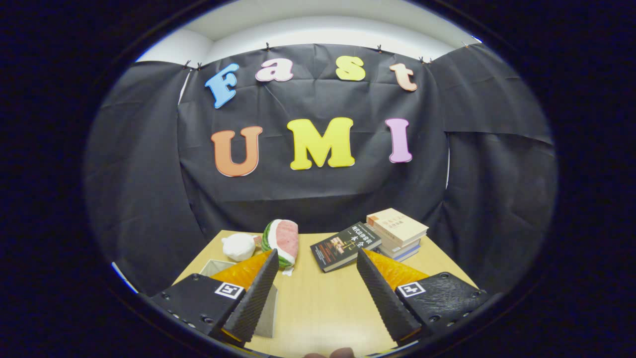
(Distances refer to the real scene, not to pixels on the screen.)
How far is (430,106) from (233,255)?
4.877 ft

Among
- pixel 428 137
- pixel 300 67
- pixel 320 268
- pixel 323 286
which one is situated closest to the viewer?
pixel 323 286

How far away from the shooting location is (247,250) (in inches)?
21.42

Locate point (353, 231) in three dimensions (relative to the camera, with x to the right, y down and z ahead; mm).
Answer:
(131, 244, 642)

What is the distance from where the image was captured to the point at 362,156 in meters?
0.863

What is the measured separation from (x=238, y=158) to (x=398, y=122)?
3.192 feet

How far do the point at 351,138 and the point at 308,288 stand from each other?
830mm

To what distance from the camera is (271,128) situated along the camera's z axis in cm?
81.2

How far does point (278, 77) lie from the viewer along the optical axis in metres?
0.743

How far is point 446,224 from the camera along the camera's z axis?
87.1 cm

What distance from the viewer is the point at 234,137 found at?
79.9 cm

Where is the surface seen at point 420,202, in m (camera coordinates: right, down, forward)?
(0.670, 0.164, 0.947)

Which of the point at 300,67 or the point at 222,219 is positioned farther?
the point at 222,219

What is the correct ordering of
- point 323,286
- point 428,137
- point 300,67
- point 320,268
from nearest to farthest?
point 323,286 → point 320,268 → point 300,67 → point 428,137

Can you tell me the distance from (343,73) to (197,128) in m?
1.010

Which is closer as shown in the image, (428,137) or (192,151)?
(192,151)

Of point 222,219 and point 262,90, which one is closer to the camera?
point 262,90

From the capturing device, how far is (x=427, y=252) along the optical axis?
53.3cm

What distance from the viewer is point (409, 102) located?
2.621 feet

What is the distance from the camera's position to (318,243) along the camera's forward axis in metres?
0.643

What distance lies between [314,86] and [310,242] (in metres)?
0.971

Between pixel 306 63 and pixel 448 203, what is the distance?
145.7 centimetres

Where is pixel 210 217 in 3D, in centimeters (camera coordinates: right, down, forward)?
(-74.0, 26.6, 84.0)
